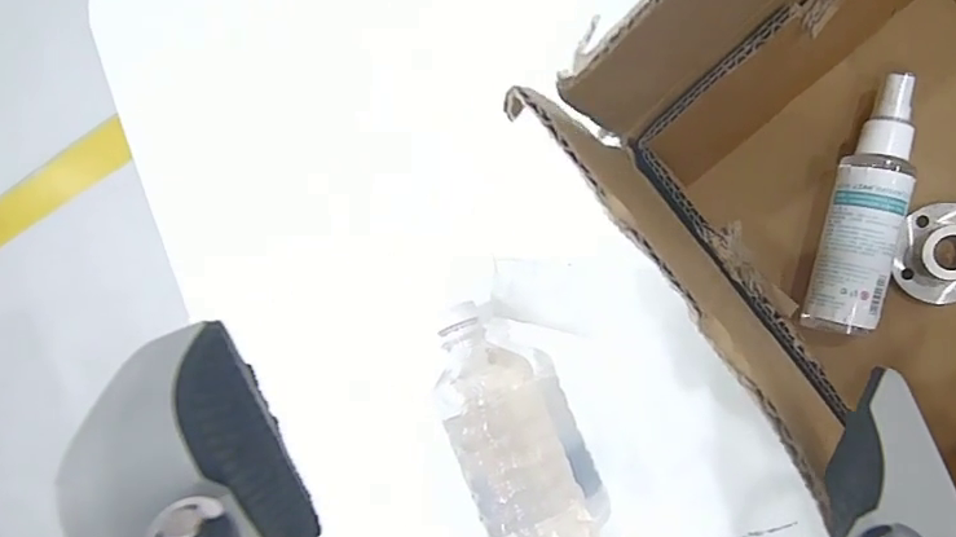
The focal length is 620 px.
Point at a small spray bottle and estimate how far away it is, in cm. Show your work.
Position in the image: (867, 211)
Edge pixels: (837, 332), (902, 72)
Apparent size = sqrt((902 - 837)^2 + (332 - 72)^2) = 268 px
True size ≈ 14.1 cm
Depth = focal length * true size / apparent size = 620 * 14.1 / 268 = 32.6 cm
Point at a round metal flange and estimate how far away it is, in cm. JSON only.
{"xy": [948, 249], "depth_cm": 33.6}
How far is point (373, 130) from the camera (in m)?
0.406
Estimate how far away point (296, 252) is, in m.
0.430
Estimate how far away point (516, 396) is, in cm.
38.7
